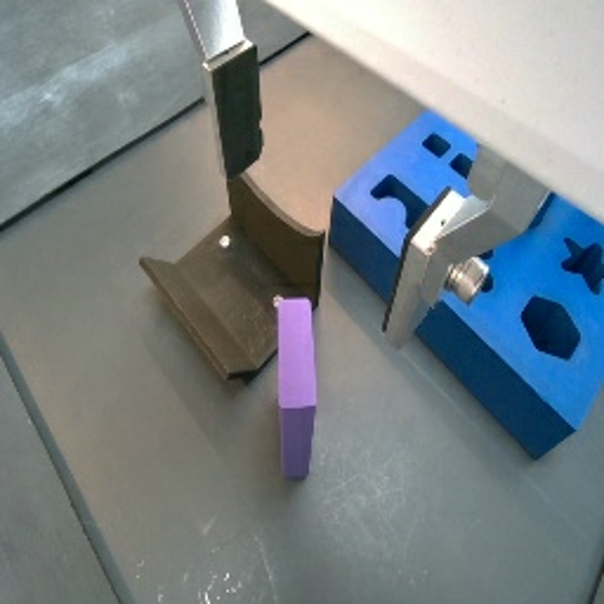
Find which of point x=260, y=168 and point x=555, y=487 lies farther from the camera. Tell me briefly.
Seen from the camera, of point x=260, y=168 and point x=555, y=487 the further one is point x=260, y=168.
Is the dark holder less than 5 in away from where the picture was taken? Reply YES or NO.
NO.
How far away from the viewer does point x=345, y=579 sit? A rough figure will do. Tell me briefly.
Point x=345, y=579 has a depth from the camera of 10 in.
